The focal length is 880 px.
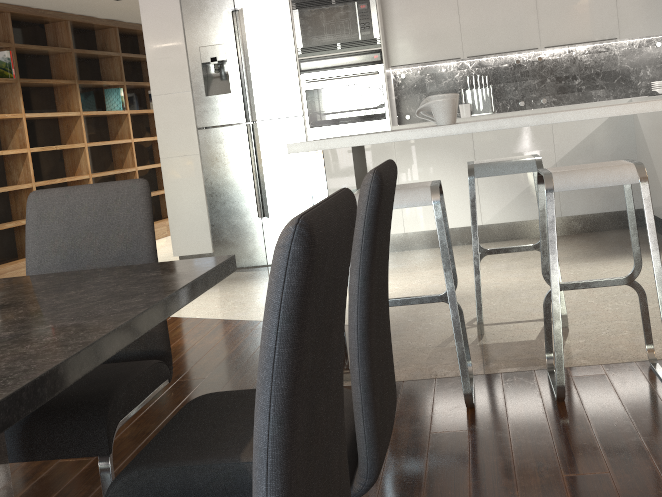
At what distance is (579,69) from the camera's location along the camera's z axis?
711cm

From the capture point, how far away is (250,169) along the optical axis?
7.06 m

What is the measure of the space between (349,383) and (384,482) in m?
1.03

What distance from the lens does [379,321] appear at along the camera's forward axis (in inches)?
64.3

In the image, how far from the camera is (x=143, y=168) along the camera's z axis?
1006cm

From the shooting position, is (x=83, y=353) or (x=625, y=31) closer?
(x=83, y=353)

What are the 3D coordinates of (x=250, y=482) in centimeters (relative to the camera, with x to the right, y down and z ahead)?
(-14, 41, 158)

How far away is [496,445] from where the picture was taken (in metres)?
2.78

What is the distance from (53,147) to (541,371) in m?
6.29

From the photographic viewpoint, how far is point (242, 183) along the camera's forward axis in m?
7.08

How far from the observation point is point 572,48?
7093 mm

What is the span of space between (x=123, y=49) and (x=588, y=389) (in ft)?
27.5

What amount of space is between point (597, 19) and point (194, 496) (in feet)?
19.8

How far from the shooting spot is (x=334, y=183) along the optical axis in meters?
6.97

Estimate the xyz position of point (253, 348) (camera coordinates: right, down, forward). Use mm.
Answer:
(-385, 495, 4452)

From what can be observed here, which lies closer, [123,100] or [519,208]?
[519,208]

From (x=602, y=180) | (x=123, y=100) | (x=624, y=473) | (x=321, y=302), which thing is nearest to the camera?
(x=321, y=302)

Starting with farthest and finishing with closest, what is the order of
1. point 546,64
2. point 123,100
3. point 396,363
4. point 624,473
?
point 123,100, point 546,64, point 396,363, point 624,473

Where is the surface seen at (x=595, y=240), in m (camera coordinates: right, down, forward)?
(1.93, -0.06, 6.37)

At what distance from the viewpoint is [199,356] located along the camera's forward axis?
4430mm

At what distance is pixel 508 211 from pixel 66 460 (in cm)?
441

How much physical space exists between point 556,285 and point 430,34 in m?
4.33

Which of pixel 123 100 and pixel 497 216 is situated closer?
pixel 497 216
